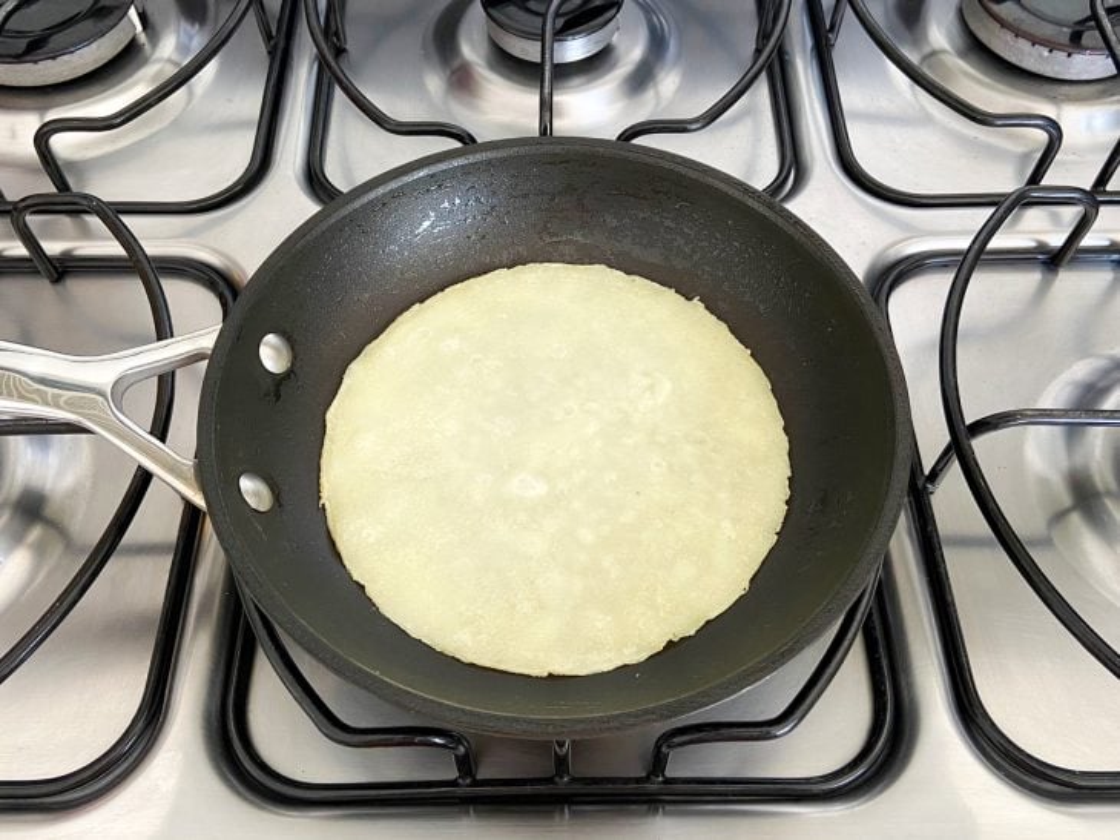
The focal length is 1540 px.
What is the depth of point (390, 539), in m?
0.593
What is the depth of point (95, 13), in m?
0.705
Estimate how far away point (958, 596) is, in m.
0.572
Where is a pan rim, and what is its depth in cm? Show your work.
Location: (559, 720)
Edges: (203, 469), (909, 444)
Size in pixels = √((909 − 203)² + (469 − 444)²) = 706 px
Real size ≈ 23.7 cm
Depth = focal length × real size / size in pixels = 1540 × 23.7 / 706 = 51.7 cm
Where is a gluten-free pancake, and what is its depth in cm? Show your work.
Location: (556, 467)
Edges: (321, 481), (786, 458)
Size in pixels = √((786 − 321)² + (481 − 458)²) = 466 px
Real size ≈ 18.4 cm
Depth = focal length × real size / size in pixels = 1540 × 18.4 / 466 = 60.8 cm
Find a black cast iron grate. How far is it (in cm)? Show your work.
Location: (563, 777)
Edges: (223, 745), (904, 727)
Size in pixels = √((904 − 223)² + (745 − 727)²) = 681 px
Real size ≈ 23.5 cm
Depth = focal length × real size / size in pixels = 1540 × 23.5 / 681 = 53.1 cm
